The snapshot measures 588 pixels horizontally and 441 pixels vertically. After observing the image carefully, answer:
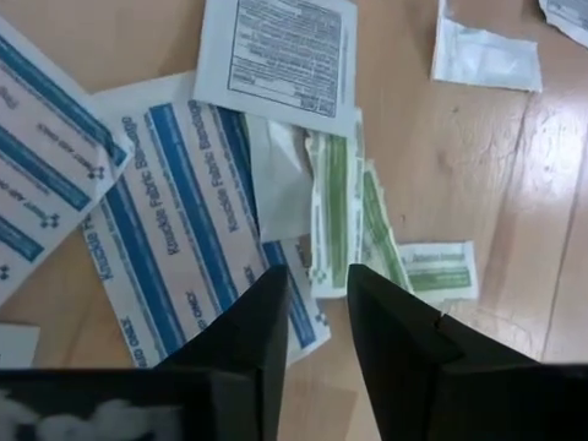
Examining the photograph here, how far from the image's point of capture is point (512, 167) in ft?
0.540

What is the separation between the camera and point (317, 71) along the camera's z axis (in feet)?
0.413

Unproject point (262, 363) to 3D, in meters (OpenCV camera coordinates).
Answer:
(-0.005, 0.022, 0.060)

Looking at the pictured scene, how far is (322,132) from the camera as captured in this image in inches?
4.97

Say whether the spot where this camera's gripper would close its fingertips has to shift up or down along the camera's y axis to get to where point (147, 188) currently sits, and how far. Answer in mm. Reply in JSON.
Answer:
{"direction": "up", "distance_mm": 27}

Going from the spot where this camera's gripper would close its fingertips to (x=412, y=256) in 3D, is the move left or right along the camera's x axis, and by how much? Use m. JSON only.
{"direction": "right", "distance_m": 0.033}

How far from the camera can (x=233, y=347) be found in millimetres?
64

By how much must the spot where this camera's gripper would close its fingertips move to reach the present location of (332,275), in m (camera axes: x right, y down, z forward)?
(0.003, -0.001, 0.017)

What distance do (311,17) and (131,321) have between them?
0.104 m

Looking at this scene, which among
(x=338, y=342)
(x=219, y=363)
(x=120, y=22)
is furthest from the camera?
(x=338, y=342)

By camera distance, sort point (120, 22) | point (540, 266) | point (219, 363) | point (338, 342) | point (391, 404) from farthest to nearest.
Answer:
point (540, 266), point (338, 342), point (120, 22), point (391, 404), point (219, 363)

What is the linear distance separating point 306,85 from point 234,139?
0.029 m

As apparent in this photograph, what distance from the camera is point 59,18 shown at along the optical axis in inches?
3.85

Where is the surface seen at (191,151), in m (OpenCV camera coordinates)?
(-0.028, -0.019, 0.110)

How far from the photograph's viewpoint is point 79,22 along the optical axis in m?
0.100

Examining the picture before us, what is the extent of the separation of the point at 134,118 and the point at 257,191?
3.9cm

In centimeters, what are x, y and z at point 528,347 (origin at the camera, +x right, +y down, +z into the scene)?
(9.7, 5.3, 16.7)

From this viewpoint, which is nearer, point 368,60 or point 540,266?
point 368,60

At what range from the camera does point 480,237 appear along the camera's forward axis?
0.512 feet

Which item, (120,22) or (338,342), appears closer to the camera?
(120,22)

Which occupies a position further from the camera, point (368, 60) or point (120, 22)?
point (368, 60)

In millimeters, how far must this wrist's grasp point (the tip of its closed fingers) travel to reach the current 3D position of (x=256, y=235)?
25

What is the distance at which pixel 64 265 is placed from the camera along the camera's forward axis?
9.7 cm

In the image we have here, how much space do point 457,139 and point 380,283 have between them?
0.083m

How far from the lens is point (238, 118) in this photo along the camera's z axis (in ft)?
0.378

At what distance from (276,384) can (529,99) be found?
162 millimetres

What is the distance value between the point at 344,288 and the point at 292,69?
2.74 inches
